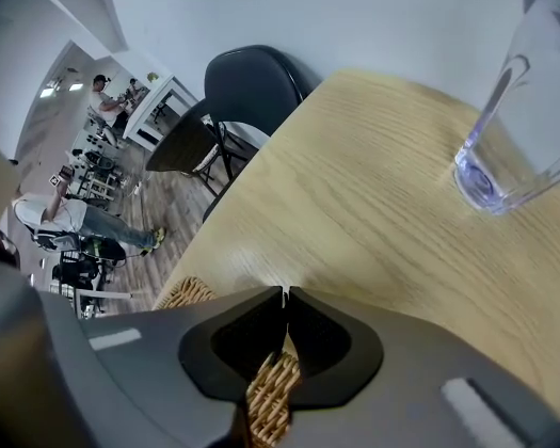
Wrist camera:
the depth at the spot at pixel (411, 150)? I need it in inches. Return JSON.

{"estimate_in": 3.8}

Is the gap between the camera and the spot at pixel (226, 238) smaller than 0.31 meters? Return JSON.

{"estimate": true}

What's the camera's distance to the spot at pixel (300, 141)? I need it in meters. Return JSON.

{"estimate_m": 0.149}

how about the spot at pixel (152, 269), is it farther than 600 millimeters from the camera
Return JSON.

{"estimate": true}

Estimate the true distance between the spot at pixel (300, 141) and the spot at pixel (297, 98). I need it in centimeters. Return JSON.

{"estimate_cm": 10.0}

